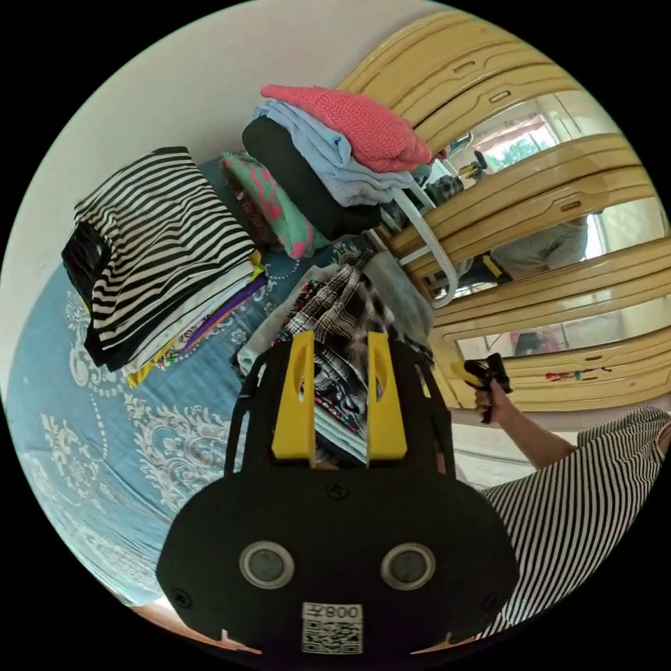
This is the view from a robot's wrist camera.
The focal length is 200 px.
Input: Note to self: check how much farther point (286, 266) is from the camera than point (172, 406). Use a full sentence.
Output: With point (172, 406) set to zero depth, point (286, 266) sits at 19.5cm.
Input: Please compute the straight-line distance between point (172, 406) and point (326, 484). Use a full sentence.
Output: Measured point to point, point (172, 406) and point (326, 484) are 67.1cm apart.
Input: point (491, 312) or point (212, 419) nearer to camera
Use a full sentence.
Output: Between point (491, 312) and point (212, 419), the lens is nearest to point (212, 419).
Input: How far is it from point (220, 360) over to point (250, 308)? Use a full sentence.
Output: The vector from point (220, 360) to point (250, 308) has a length of 18.9cm.
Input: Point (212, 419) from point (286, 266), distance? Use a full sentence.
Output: The estimated distance from point (286, 266) to point (212, 419) is 56.8cm.
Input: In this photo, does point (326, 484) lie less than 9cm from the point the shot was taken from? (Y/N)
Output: Y
